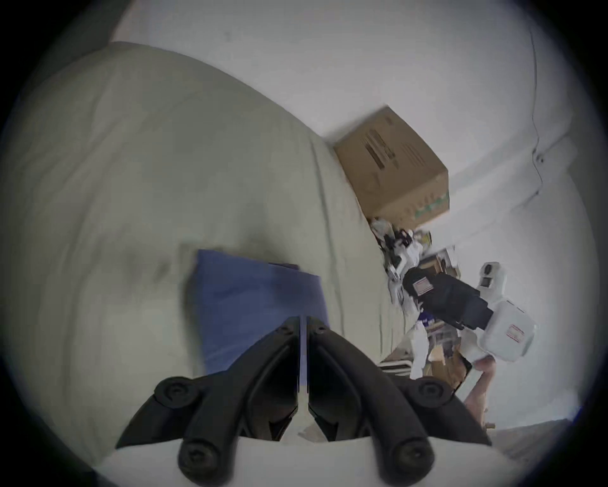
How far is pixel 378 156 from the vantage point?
87.1cm

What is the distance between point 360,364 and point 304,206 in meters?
0.419

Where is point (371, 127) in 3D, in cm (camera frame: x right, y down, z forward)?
(42.1, -72.9, 92.2)

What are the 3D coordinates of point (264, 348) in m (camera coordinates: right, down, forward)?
(-0.019, 0.049, 0.076)

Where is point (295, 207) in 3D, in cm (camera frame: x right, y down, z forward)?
(-2.1, -8.7, 42.1)

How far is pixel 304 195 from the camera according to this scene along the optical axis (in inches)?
19.07

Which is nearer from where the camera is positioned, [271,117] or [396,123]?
[271,117]

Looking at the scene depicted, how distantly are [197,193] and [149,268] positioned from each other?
0.136 m

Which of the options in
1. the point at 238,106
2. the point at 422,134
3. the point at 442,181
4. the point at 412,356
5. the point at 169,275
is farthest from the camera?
the point at 422,134

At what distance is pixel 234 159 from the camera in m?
0.333

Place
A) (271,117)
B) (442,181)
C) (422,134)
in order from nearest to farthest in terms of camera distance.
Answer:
(271,117), (442,181), (422,134)

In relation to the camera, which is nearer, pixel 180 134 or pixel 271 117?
pixel 180 134

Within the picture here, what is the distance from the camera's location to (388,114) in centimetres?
85.0

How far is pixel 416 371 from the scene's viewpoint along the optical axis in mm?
686

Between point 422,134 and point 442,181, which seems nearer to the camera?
point 442,181

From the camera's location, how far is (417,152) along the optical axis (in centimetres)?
71.8

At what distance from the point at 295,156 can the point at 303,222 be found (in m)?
0.290

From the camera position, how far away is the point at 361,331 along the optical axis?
40.1cm

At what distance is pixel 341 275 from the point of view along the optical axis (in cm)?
44.3

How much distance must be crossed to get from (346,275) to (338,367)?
1.366 feet

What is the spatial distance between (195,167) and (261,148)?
0.225 meters

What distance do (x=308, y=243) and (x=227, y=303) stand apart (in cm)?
23.5

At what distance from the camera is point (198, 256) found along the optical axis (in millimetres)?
204
